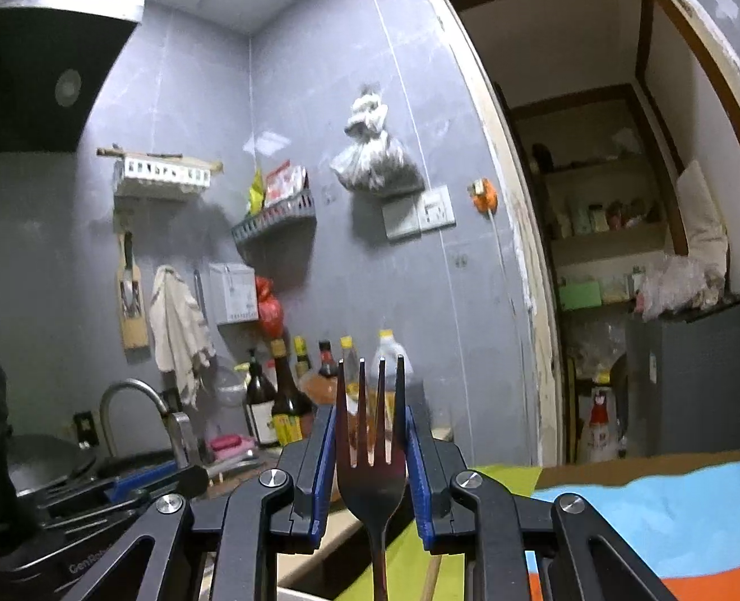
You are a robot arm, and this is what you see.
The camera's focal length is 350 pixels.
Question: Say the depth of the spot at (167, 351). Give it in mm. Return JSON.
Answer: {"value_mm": 703}

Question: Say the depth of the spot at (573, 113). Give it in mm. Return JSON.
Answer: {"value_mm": 1567}

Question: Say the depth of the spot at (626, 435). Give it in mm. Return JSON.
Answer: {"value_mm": 1186}

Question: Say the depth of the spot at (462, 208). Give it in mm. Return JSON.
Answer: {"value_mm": 720}

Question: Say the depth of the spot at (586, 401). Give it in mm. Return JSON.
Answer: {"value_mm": 1494}

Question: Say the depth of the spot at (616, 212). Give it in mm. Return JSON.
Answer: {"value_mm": 1507}

